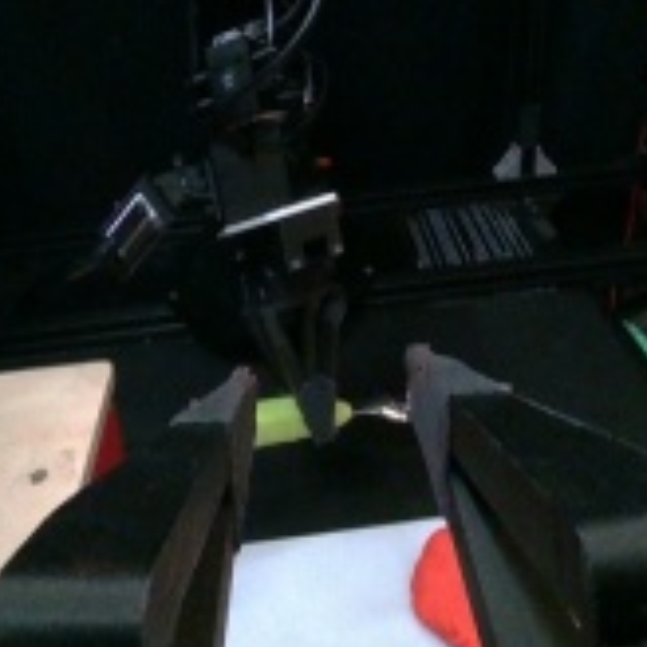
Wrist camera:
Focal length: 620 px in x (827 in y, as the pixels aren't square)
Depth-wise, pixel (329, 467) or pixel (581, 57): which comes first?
pixel (329, 467)

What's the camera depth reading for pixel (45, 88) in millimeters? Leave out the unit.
646

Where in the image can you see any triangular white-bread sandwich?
Not in frame.

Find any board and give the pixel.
(309, 609)

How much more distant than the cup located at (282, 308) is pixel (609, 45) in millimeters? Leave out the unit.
Cup not found.

